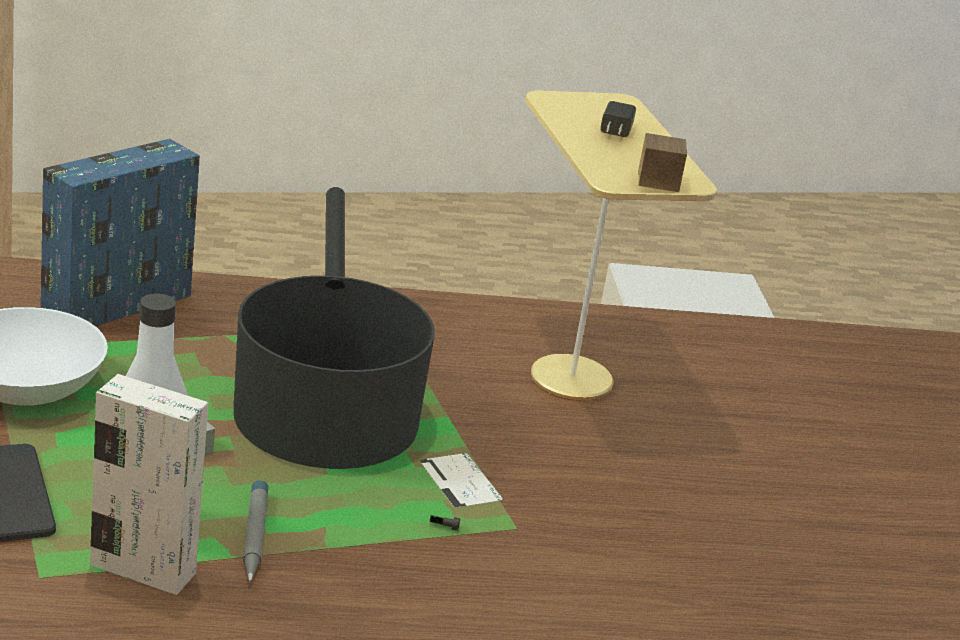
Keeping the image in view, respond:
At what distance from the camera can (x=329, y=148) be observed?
4.348 m

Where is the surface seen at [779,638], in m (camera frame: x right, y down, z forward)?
(0.274, 0.291, 1.539)

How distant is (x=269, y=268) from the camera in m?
3.985

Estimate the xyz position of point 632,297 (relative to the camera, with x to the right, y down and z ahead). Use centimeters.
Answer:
(27.0, -4.0, 298.2)

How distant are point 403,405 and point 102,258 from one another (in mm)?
393

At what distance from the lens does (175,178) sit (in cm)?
185.7

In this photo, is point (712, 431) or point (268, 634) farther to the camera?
point (712, 431)

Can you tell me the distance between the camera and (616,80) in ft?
14.769

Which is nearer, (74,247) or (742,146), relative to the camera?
(74,247)

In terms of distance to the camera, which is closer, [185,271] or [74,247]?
[74,247]

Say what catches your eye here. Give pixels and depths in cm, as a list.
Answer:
- cube (662, 162): 165.1 cm
- box (118, 230): 182.7 cm

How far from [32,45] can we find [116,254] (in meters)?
2.319

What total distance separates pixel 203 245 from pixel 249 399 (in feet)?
7.917

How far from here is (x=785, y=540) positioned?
5.514 ft

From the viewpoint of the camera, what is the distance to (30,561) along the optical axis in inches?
58.53

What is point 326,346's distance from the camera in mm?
1831

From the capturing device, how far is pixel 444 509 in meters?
1.645

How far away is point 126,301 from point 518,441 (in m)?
0.473
